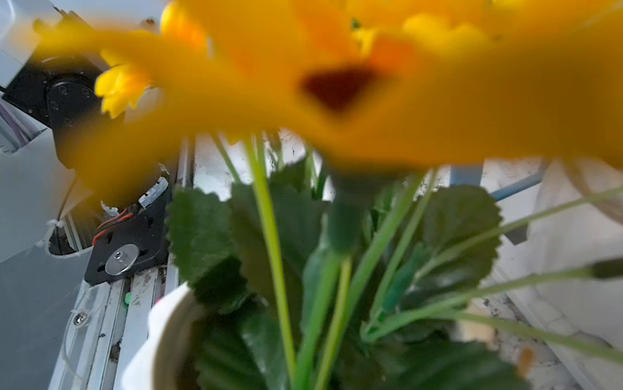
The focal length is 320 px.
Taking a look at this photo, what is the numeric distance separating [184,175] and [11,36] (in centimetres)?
17.0

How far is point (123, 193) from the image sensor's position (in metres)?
0.308

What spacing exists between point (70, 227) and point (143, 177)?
0.077m

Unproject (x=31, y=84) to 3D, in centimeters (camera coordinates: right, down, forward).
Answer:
(-19.3, -7.0, 22.8)

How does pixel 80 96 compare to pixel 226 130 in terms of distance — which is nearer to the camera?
pixel 226 130

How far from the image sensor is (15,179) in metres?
0.446

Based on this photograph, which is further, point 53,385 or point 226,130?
point 53,385

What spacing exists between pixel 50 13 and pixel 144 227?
16.7cm

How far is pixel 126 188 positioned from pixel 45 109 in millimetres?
88

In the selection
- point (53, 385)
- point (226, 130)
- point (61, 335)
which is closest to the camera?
point (226, 130)

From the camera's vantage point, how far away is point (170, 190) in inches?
12.91

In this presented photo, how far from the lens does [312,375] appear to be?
68 millimetres

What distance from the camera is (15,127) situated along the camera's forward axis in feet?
1.605

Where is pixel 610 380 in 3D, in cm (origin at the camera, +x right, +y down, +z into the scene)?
(14.3, 8.2, 14.8)

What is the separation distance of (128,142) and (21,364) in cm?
28.4

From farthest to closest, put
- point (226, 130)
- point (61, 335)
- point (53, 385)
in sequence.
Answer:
point (61, 335) → point (53, 385) → point (226, 130)

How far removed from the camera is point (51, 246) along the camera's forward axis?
0.311 m

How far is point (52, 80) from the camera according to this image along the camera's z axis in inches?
9.18

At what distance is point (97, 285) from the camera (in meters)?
0.270

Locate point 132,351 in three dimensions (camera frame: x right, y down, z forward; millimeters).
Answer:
(-125, 102, 221)

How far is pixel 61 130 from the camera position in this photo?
0.250 m

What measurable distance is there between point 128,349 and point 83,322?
5.1cm
